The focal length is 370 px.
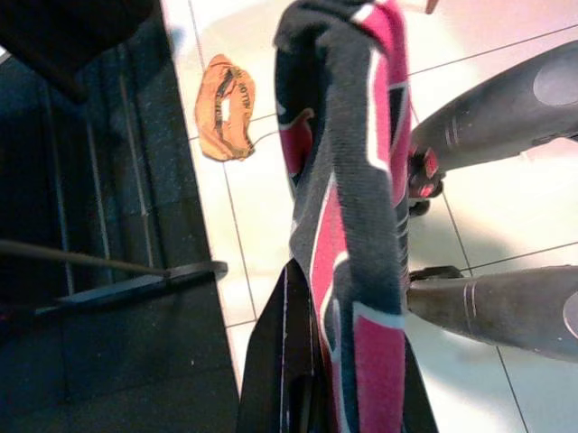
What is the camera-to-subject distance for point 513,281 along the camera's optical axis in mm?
390

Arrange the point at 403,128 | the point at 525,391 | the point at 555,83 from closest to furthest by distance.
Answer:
the point at 403,128, the point at 555,83, the point at 525,391

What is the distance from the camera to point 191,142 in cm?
102.2

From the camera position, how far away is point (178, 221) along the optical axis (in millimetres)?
990

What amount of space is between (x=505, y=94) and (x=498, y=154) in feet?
0.27

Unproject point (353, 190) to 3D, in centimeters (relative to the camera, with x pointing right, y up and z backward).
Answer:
(1.1, 0.4, -6.3)

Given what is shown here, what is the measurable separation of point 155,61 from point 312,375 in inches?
46.88

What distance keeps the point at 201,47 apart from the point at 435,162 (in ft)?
2.87

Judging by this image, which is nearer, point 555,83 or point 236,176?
point 555,83

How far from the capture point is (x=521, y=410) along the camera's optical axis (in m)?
0.80

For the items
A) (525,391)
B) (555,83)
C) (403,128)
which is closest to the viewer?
(403,128)

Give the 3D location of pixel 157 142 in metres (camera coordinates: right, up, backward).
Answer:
(-0.366, 0.200, -1.014)

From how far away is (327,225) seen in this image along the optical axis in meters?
0.07

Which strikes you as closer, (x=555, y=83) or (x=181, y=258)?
(x=555, y=83)

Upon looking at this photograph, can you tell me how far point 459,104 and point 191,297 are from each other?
0.78 metres

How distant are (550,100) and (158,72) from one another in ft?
3.36

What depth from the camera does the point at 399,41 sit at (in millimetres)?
65

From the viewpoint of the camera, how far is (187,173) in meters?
1.00

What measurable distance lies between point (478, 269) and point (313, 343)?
3.051 ft

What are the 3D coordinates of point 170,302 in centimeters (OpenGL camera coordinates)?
(-31.1, -23.1, -95.1)

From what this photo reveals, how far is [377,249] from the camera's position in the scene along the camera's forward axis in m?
0.06

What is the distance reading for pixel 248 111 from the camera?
103.2cm

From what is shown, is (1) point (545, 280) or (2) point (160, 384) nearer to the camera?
(1) point (545, 280)
